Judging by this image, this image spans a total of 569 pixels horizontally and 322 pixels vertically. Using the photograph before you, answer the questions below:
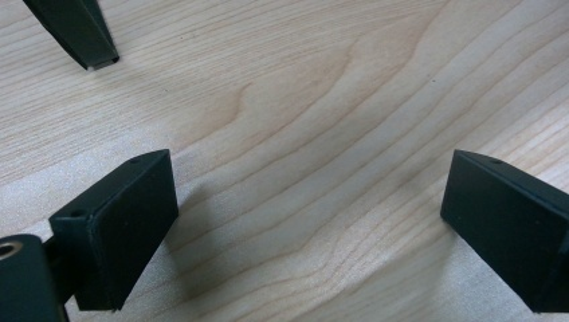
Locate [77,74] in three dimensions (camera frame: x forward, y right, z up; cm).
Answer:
(12.8, -9.2, 3.9)

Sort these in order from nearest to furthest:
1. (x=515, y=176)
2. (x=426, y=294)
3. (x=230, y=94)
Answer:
(x=515, y=176) → (x=426, y=294) → (x=230, y=94)

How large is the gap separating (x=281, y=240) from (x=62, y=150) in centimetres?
9.2

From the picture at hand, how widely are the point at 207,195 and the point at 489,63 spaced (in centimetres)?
13.8

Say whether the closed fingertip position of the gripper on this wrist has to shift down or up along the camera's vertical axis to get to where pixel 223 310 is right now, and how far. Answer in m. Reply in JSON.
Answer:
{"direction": "down", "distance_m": 0.039}

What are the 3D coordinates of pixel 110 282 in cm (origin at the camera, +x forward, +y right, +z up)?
(6.4, -3.8, -2.7)

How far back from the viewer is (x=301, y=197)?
10.6cm

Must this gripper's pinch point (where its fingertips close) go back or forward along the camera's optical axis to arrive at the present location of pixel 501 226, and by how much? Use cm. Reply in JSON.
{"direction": "back", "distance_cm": 4.4}

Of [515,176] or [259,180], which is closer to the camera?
[515,176]

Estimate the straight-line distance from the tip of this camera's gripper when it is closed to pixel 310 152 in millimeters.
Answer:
11

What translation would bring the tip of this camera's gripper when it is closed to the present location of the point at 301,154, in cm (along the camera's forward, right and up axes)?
(0.0, -0.3, 1.0)

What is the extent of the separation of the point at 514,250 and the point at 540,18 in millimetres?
144

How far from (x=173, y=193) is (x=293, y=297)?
0.162 ft

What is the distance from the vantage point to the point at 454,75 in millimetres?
131

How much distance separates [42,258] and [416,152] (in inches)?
4.59

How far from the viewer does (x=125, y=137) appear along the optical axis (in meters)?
0.115

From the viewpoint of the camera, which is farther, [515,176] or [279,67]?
[279,67]

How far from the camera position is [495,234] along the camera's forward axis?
71 millimetres

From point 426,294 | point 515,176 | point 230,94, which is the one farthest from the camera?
point 230,94

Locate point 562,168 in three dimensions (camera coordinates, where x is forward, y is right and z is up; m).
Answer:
(0.112, 0.108, -0.003)

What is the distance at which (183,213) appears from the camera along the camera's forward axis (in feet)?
0.337

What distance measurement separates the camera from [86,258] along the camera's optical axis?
6.0 centimetres

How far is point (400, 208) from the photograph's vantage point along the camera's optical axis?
0.343ft

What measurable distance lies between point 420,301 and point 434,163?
51mm

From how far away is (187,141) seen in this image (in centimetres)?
11.5

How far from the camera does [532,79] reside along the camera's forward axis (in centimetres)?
13.0

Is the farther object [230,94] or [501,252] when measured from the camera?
[230,94]
